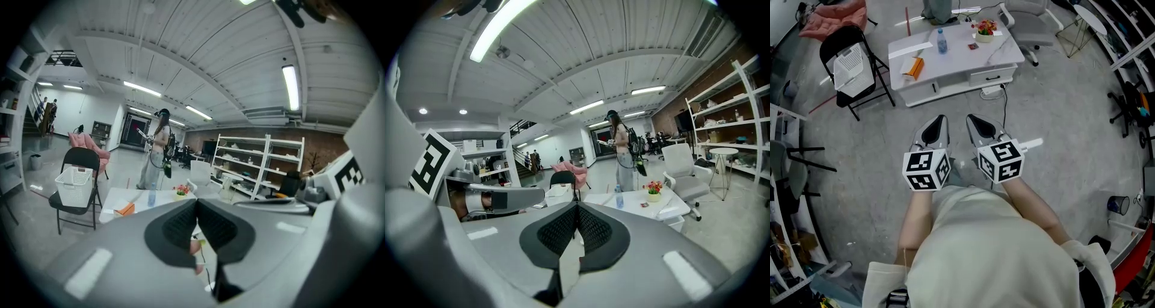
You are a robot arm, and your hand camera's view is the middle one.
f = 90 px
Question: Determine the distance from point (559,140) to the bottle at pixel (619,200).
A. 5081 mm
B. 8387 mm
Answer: A. 5081 mm

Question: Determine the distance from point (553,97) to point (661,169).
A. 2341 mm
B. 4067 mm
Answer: B. 4067 mm

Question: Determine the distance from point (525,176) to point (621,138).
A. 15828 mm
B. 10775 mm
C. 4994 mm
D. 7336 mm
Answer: C. 4994 mm

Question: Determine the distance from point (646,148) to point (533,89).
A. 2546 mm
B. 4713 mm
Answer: B. 4713 mm

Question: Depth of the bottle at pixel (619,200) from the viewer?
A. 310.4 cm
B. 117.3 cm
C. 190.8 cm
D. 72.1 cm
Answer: D. 72.1 cm

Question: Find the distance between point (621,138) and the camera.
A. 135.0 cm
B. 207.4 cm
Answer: A. 135.0 cm

